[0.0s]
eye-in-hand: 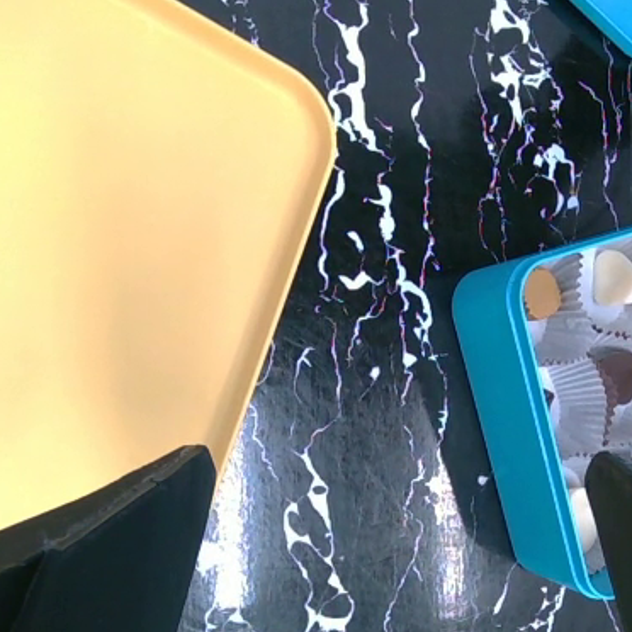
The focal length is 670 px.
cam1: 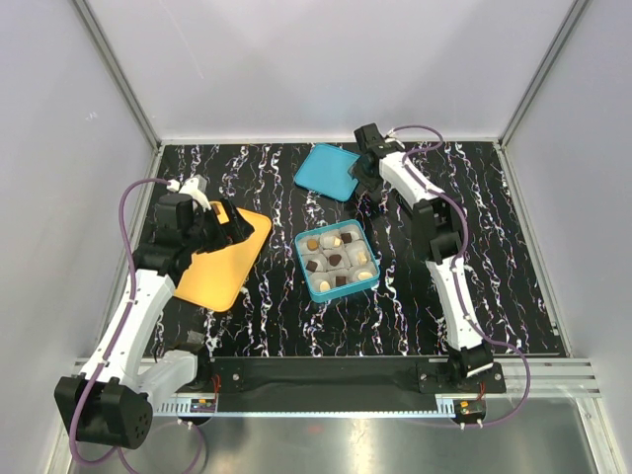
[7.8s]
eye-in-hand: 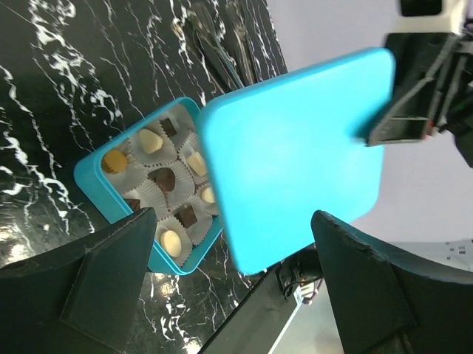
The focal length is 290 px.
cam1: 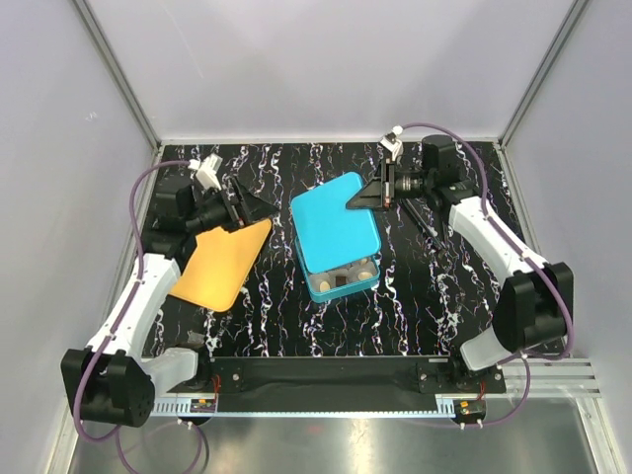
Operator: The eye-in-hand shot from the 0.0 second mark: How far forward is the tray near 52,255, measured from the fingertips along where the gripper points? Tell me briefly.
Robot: The tray near 52,255: 13.3 cm.
